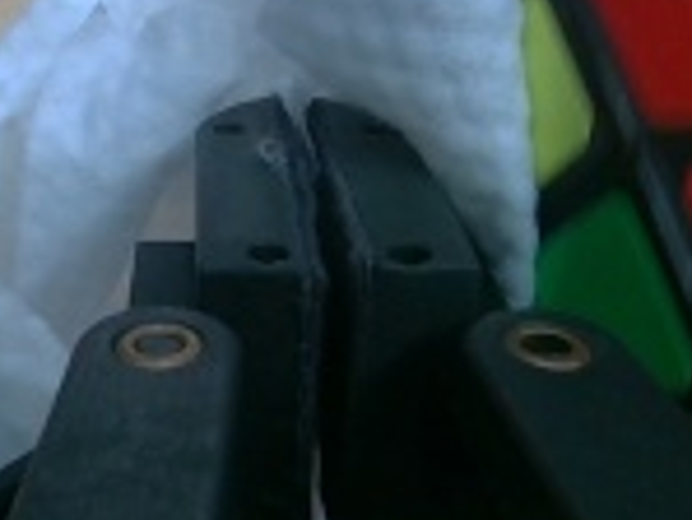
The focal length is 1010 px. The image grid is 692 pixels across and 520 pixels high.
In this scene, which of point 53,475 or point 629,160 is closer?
point 53,475

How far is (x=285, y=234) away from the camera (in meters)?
0.08

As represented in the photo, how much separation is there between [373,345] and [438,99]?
22 millimetres

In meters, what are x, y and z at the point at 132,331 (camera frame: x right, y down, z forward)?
(-0.015, 0.005, 0.070)

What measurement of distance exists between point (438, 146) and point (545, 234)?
0.037ft

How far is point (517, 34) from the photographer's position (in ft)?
0.27

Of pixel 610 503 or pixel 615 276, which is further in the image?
pixel 615 276

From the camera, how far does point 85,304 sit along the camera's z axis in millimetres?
115

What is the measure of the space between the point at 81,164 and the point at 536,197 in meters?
0.05

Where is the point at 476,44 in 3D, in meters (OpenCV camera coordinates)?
(0.010, -0.017, 0.080)

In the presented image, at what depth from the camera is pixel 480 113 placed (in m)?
0.08

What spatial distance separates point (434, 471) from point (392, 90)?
3.2 cm

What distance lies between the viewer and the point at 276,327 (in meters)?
0.07

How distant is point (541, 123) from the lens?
0.269ft

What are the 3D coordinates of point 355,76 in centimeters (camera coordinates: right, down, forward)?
(0.1, -1.7, 9.2)

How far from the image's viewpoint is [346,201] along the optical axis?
0.08 metres

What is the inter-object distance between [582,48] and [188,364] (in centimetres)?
4.1

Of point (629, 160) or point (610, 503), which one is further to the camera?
point (629, 160)

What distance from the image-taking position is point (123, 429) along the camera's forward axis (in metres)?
0.06

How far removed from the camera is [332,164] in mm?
86
